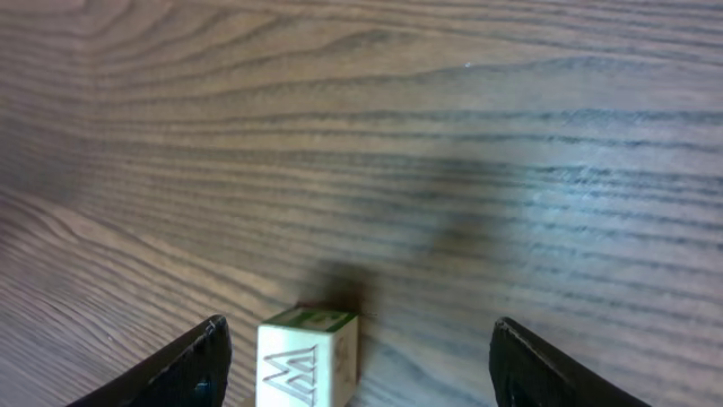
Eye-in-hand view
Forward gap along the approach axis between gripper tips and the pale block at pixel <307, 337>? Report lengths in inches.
0.9 in.
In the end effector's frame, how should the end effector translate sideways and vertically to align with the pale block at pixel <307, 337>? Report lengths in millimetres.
Left by 17 mm, down by 23 mm.
